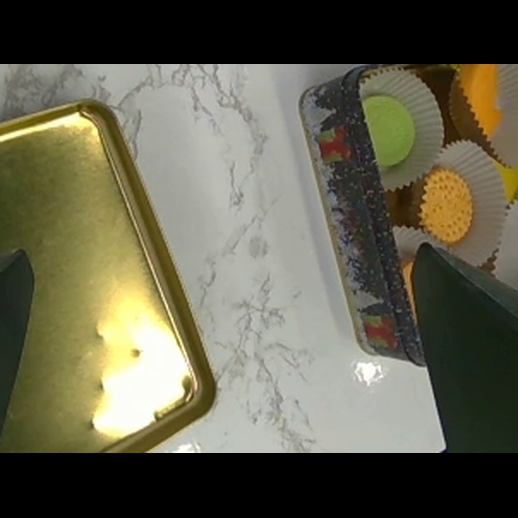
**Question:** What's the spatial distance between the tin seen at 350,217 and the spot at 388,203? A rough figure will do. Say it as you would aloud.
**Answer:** three centimetres

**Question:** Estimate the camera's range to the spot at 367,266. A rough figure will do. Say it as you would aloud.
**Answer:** thirty-nine centimetres

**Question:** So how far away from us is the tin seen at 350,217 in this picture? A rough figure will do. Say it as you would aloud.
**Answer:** thirty-nine centimetres

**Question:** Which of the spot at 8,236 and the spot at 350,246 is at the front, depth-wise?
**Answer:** the spot at 8,236

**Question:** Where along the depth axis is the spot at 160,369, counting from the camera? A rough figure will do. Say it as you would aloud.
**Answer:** thirty-six centimetres

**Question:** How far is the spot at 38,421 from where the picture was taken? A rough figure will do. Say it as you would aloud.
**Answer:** thirty-three centimetres

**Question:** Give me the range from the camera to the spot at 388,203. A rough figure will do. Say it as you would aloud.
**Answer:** forty centimetres

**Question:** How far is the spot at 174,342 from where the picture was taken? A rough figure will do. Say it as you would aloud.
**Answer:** thirty-six centimetres

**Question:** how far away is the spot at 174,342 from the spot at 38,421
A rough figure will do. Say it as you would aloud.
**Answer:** eight centimetres

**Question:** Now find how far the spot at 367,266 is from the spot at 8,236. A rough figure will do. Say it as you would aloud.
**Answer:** twenty centimetres

